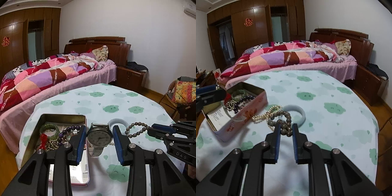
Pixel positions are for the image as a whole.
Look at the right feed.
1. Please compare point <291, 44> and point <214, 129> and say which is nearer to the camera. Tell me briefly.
That would be point <214, 129>.
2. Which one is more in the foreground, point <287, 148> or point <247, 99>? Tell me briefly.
Point <287, 148> is closer.
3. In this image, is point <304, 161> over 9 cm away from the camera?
No
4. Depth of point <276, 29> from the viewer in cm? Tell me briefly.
Roughly 305.2 cm from the viewpoint.
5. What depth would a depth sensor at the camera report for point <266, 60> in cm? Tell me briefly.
89.0 cm, roughly.
